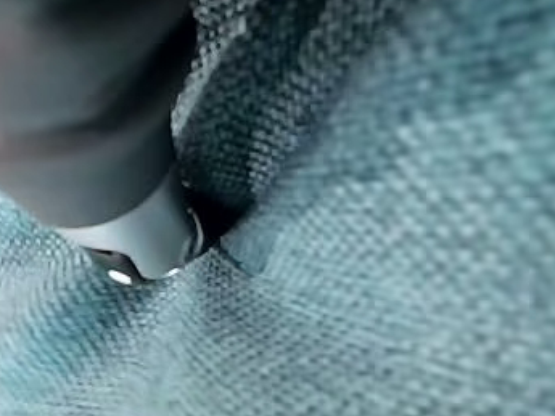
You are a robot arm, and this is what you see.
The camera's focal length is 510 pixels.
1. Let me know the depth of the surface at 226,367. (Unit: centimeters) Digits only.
9.3
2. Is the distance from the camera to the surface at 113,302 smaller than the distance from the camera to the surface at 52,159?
no
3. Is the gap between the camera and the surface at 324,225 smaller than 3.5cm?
no
